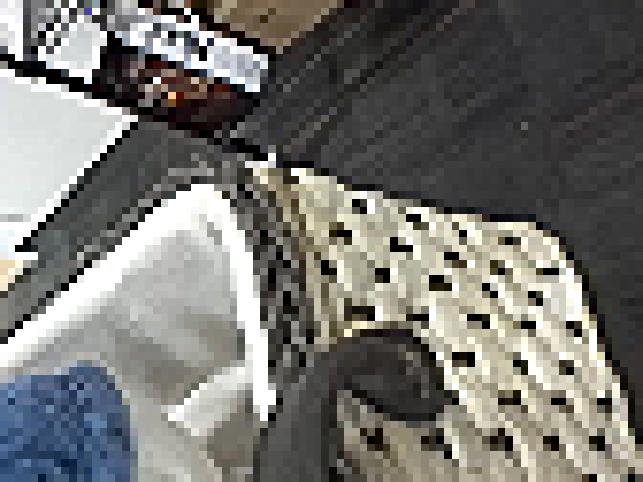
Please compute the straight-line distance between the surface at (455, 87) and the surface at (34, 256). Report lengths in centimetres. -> Somewhere around 159.6 centimetres.
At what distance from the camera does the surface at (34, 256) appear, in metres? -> Roughly 2.183 metres from the viewpoint.
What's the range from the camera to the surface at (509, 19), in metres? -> 1.129 metres.
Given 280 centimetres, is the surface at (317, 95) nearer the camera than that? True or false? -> true
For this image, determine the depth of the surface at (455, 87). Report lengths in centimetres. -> About 116.8 centimetres.
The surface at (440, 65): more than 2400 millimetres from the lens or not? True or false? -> false
